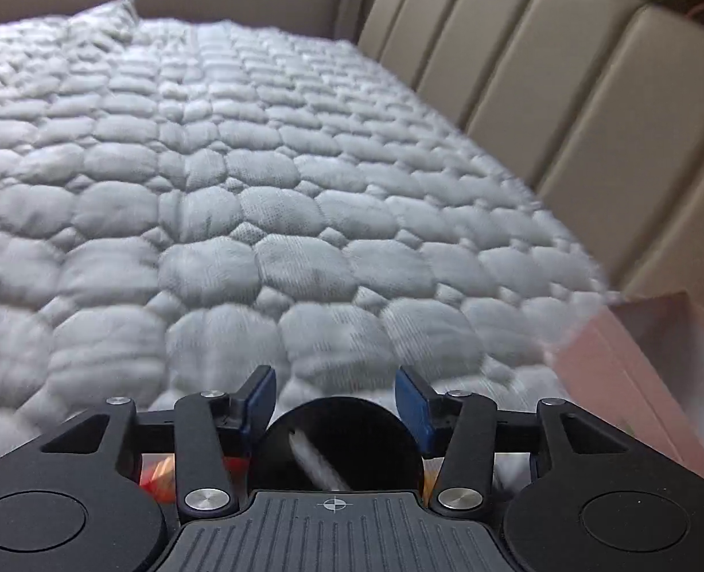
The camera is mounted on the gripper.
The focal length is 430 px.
The spot at x=269, y=95 — depth? 0.554 metres
Depth reading at the spot at x=187, y=92? 0.503 metres
what is distance between the spot at x=269, y=95 and the spot at x=187, y=92 0.116 metres
What's the depth of the spot at x=696, y=323 in this frame? 0.338 metres
Checking: how far is the spot at x=230, y=262 from the spot at x=696, y=323? 0.450 metres
So which is further, the spot at x=427, y=116 or the spot at x=376, y=48? the spot at x=376, y=48
Is it more than 0.5 metres from the camera to the spot at x=230, y=262? no
Camera distance of the spot at x=585, y=130? 0.475 metres
